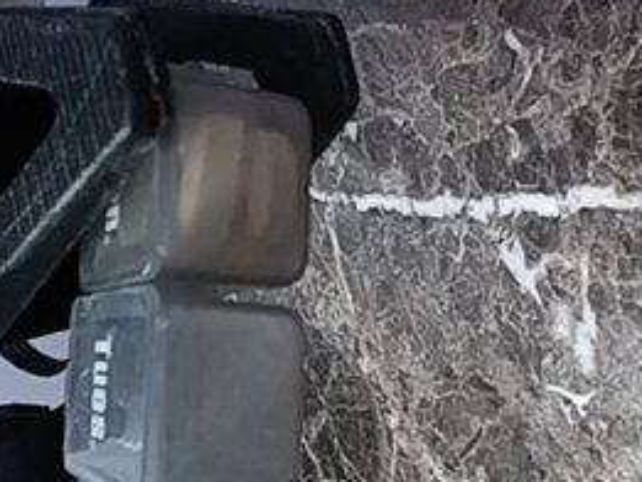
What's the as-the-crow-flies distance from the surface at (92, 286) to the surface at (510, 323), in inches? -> about 5 in
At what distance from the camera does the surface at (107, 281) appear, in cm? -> about 11 cm
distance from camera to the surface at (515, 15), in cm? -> about 20 cm
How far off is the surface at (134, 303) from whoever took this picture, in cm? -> about 10 cm
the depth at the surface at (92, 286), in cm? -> about 11 cm
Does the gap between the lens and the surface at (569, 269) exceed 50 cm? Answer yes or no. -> no
